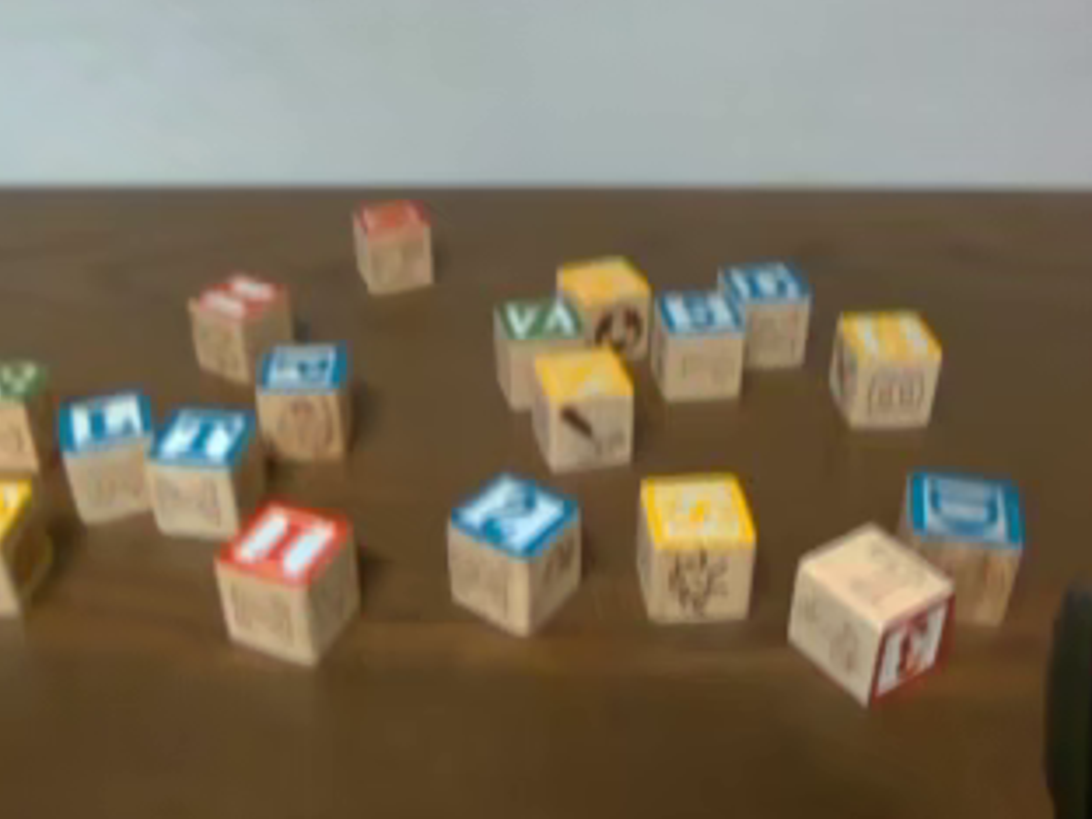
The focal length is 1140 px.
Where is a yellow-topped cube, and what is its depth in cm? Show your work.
Pixel: (586, 404)
Opposite edges: (581, 351), (587, 466)
Size in pixels = √((587 − 581)² + (466 − 351)²) = 115 px
Actual size ≈ 4.0 cm
Distance from the camera = focal length × actual size / size in pixels = 1140 × 4.0 / 115 = 39.7 cm
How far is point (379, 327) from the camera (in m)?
0.488
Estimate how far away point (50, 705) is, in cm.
31.4
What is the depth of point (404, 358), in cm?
46.4
